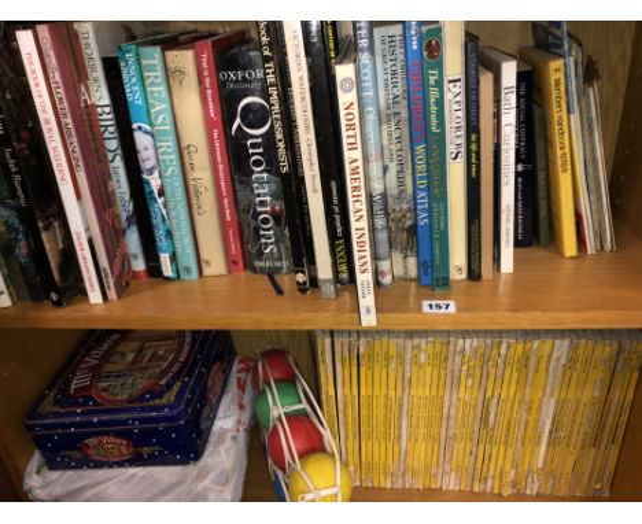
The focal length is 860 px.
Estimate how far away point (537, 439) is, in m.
1.091
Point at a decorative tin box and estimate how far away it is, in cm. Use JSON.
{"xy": [132, 399], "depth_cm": 107.9}
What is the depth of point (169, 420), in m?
1.068
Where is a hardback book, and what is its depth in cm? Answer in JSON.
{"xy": [355, 183], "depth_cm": 84.2}
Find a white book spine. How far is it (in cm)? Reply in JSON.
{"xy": [61, 162], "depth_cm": 89.4}
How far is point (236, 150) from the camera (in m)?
0.944
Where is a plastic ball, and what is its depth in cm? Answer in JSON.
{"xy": [320, 478], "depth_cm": 104.8}
